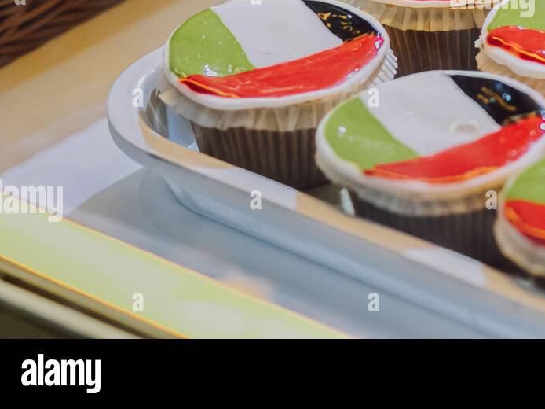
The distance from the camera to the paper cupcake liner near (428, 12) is 59 centimetres.
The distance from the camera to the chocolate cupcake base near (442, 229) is 51 centimetres.
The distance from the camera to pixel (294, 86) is 54 centimetres.
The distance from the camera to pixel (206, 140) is 55 centimetres.
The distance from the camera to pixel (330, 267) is 52 centimetres.
